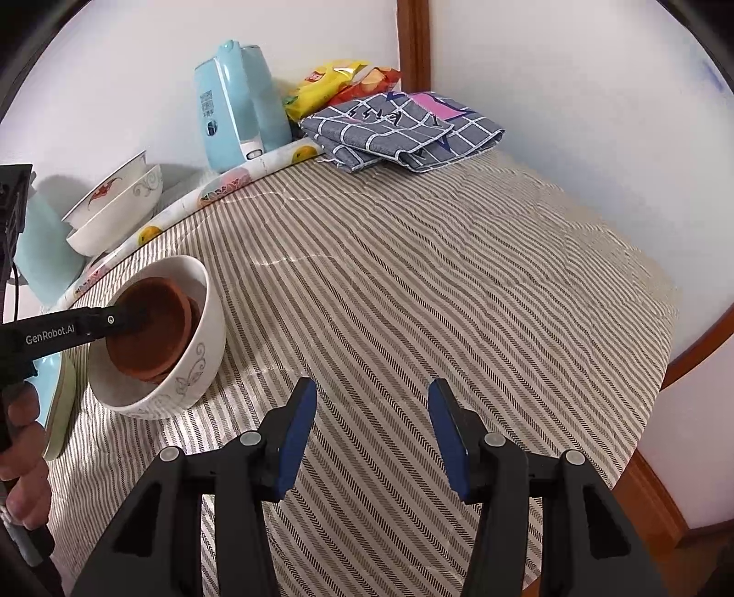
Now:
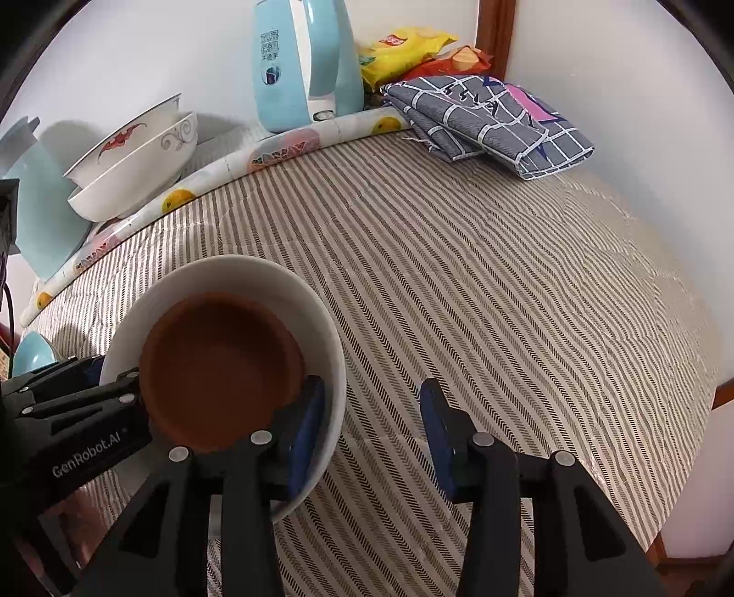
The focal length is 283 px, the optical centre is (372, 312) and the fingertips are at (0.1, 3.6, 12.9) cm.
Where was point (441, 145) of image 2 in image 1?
[343, 160]
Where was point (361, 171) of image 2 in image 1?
[279, 194]
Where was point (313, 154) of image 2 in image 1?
[247, 187]
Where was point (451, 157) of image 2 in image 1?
[351, 168]
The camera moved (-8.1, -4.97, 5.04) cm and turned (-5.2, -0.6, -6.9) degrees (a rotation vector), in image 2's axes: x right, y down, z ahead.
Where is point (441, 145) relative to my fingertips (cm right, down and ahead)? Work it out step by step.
In image 1: (343, 160)
Lens distortion: too large to triangulate
Depth ≈ 25.6 cm
Right of the camera ≈ 7.3 cm
Down from the camera ≈ -17.8 cm
Offset = (right, down, depth) − fingertips = (7.3, -17.8, 25.6) − (0.1, 3.6, 12.9) = (7.2, -21.4, 12.7) cm
Between the fingers? no
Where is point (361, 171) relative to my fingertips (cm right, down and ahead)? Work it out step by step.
In image 1: (279, 194)
Lens distortion: too large to triangulate
Depth ≈ 25.1 cm
Right of the camera ≈ -1.1 cm
Down from the camera ≈ -13.8 cm
Offset = (right, down, depth) − fingertips = (-1.1, -13.8, 25.1) − (0.1, 3.6, 12.9) = (-1.2, -17.4, 12.2) cm
Between the fingers? no
